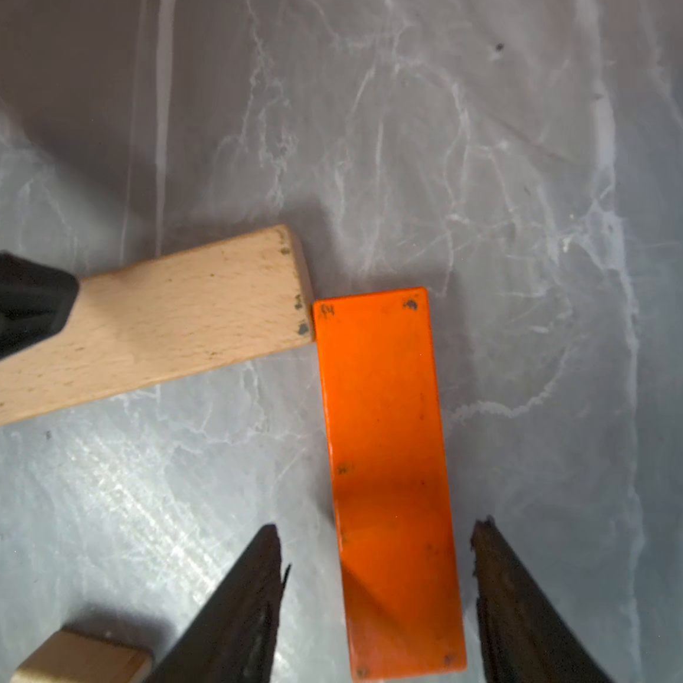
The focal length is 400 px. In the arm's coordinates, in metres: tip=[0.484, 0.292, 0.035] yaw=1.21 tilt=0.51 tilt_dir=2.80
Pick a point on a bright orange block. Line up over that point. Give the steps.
Bright orange block: pixel (386, 466)
Where the gripper would land: (382, 539)
Error right in the picture ≈ 0.001 m
Error up in the picture ≈ 0.017 m
Picture right, in the arm's axes = (cos(yaw), sin(yaw)) = (cos(1.21), sin(1.21)) = (0.353, 0.936)
Picture up, in the arm's axes = (-sin(yaw), cos(yaw)) = (-0.936, 0.353)
Move = error right · picture right + error up · picture up = 0.001 · (0.353, 0.936) + 0.017 · (-0.936, 0.353) = (-0.016, 0.007) m
Goal = tip + move = (0.484, 0.292) + (-0.016, 0.007) = (0.468, 0.299) m
Distance to move = √((-0.016)² + 0.007²) = 0.017 m
Lined up before moving (within 0.02 m)? 0.017 < 0.02, so yes
